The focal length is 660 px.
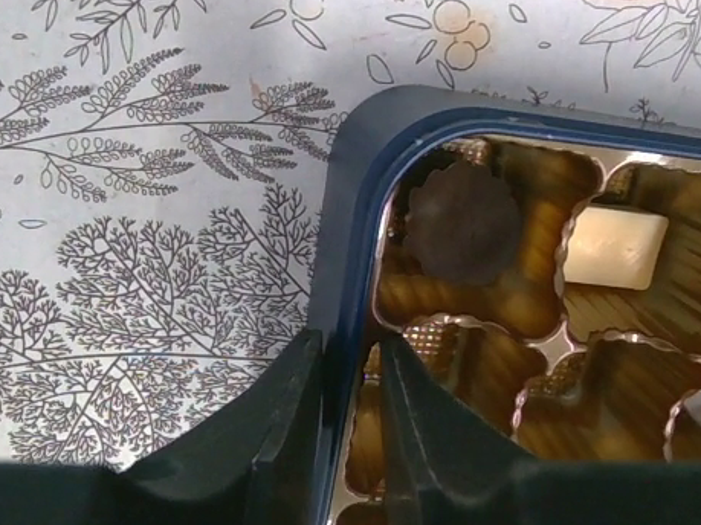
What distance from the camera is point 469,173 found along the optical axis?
15.5 cm

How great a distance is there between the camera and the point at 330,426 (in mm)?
134

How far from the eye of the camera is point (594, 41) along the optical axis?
0.564 ft

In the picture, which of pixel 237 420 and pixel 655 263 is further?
pixel 655 263

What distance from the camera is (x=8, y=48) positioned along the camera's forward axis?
15.6 cm

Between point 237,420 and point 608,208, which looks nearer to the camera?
point 237,420

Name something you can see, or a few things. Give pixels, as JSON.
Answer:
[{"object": "box", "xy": [348, 191]}]

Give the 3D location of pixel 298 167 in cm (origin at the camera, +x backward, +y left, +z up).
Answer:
(-17.4, 1.4, 2.5)

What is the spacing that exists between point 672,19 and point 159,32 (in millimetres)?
133

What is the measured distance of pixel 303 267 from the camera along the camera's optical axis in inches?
7.23

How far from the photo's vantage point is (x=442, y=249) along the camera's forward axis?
158 mm

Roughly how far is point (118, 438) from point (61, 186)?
7.6 centimetres

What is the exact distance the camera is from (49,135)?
16.4 centimetres

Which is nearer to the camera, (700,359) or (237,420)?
(237,420)

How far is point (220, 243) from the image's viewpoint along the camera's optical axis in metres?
0.18

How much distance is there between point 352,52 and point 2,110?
87mm

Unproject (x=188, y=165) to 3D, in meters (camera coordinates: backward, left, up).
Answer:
(-0.170, 0.042, 0.025)

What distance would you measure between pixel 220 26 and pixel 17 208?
0.229 ft
